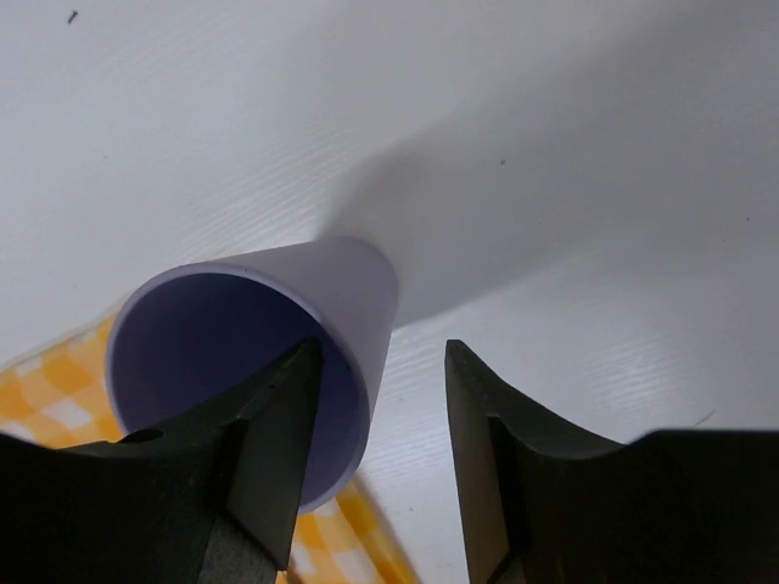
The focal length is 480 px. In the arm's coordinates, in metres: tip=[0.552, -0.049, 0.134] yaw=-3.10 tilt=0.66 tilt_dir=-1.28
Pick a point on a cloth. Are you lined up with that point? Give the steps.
Cloth: at (55, 406)
Spot straight below the gripper: (381, 349)
Gap right in the picture: about -0.246 m
Gap up in the picture: about -0.096 m
Picture right, in the arm's axes = (cos(yaw), sin(yaw)) = (cos(-3.10), sin(-3.10)) = (-0.999, -0.042)
Picture up, in the arm's axes = (-sin(yaw), cos(yaw)) = (0.042, -0.999)
Move = gap right * picture right + gap up * picture up = -0.246 * (-0.999, -0.042) + (-0.096) * (0.042, -0.999) = (0.242, 0.106) m
Target = tip + move = (0.552, -0.049) + (0.242, 0.106) = (0.794, 0.057) m
Length of the move = sqrt(0.242^2 + 0.106^2) = 0.264 m
Lined up (within 0.02 m)? 0.264 >= 0.02, so no
